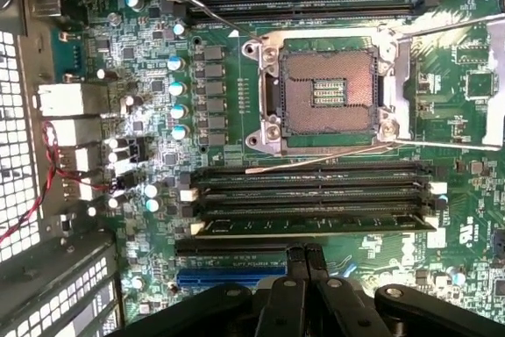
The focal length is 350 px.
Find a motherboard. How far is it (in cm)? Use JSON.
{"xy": [342, 120], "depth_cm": 21.0}
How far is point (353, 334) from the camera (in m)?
0.077
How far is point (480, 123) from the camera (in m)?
0.209
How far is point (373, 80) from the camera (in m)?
0.205
